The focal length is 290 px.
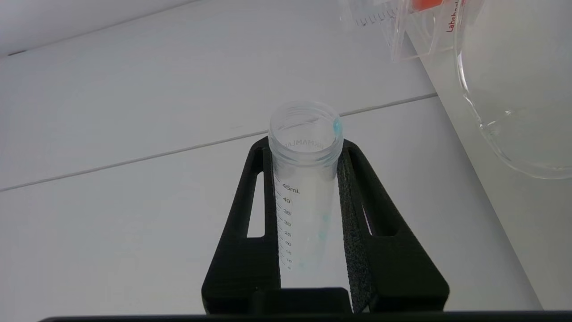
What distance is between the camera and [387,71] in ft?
1.428

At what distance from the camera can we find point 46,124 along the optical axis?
20.97 inches

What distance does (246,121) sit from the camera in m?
0.437

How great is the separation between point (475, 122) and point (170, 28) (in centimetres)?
53.5

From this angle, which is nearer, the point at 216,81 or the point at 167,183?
the point at 167,183

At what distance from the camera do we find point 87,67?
1.831 ft

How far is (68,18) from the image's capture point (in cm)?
59.1

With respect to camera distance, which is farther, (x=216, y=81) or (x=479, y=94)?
(x=216, y=81)

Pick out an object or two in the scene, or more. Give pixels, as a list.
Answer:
- test tube [304, 188]

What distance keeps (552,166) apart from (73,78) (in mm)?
728

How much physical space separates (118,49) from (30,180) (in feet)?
0.927

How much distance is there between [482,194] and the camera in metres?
0.334

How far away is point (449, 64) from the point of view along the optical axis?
348mm

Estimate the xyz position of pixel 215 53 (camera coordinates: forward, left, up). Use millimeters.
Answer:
(505, 118, 184)

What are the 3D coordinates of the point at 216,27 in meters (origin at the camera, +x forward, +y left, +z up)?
(0.530, 0.124, 0.241)

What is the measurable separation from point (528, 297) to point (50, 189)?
0.659 meters

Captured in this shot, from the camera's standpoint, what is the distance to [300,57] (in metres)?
0.471

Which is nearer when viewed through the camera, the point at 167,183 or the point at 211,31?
the point at 167,183
